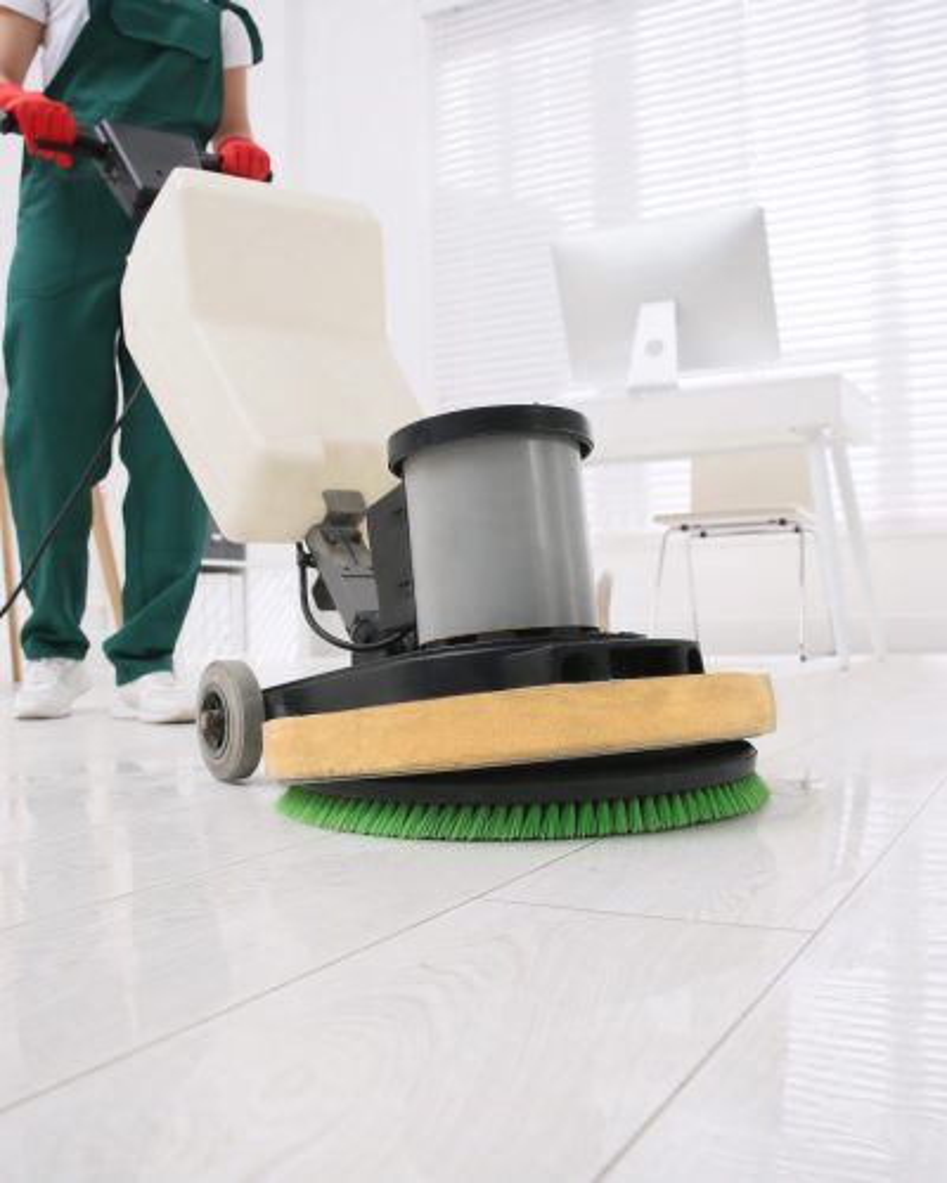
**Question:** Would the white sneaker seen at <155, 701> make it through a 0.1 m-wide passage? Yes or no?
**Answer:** Yes.

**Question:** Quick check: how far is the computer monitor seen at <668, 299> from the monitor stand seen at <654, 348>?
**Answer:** About 0.13 m.

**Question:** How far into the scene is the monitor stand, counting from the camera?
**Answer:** About 3.86 m.

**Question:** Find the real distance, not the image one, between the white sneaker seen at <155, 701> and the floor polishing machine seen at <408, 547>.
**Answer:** About 1.07 m.

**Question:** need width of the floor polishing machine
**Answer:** About 0.52 m.

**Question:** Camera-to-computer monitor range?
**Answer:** About 3.91 m.

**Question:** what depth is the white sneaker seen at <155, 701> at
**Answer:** About 3.06 m.

